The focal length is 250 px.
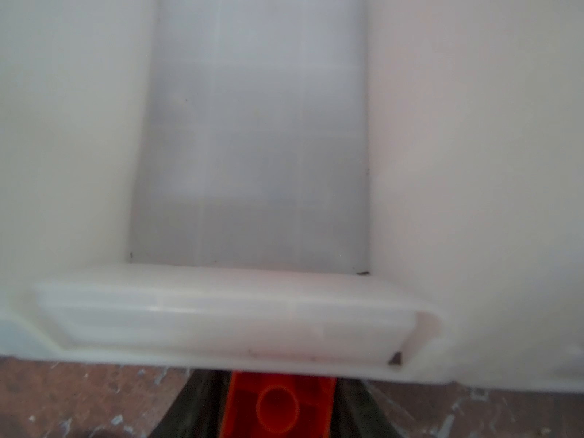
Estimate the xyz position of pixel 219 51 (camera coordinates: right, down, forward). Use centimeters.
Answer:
(-3.4, -7.3, 11.2)

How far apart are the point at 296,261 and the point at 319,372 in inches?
1.59

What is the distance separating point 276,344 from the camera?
62 mm

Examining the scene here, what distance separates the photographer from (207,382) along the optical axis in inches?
2.85

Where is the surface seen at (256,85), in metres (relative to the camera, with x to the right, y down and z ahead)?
(-0.017, -0.057, 0.111)

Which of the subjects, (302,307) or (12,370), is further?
(12,370)

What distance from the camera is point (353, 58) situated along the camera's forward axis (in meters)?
0.115

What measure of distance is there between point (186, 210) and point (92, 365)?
6.9cm

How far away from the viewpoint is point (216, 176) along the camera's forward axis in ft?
0.341

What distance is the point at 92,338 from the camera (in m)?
0.059

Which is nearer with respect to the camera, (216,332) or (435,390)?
(216,332)

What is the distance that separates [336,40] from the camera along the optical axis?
116 mm

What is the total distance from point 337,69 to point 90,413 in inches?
6.67

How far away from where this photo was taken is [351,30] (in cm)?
11.7

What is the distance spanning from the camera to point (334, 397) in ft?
0.256

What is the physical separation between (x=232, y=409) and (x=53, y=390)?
0.080m

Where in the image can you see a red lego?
(276, 407)
